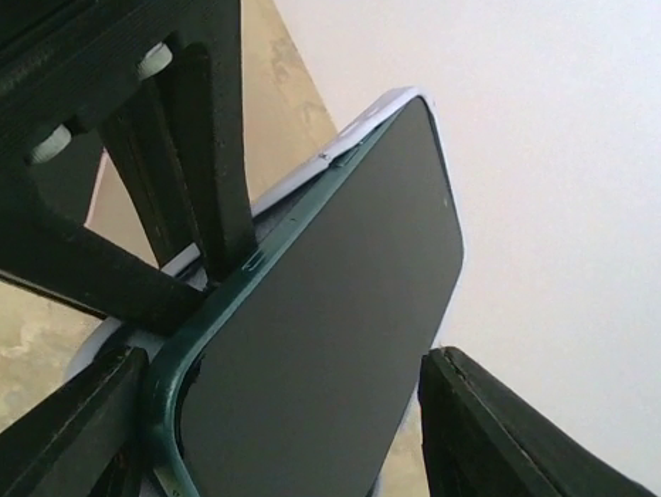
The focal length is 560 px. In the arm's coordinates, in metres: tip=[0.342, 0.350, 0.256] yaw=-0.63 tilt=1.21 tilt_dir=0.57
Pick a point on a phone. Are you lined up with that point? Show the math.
Phone: pixel (275, 398)
Where the gripper would land if lowered straight down: (255, 388)
Gap right in the image: about 0.006 m
Gap up in the image: about 0.000 m
Image right, in the arm's axes = (cos(yaw), sin(yaw)) = (cos(-0.63), sin(-0.63)) = (0.808, -0.589)
Image up, in the arm's axes = (-sin(yaw), cos(yaw)) = (0.589, 0.808)
Move = gap right * image right + gap up * image up = 0.006 * (0.808, -0.589) + 0.000 * (0.589, 0.808) = (0.005, -0.004) m
Goal = tip + move = (0.342, 0.350) + (0.005, -0.004) = (0.347, 0.346) m
Distance to move = sqrt(0.005^2 + (-0.004)^2) = 0.006 m
Lined up (within 0.02 m)? 0.006 < 0.02, so yes
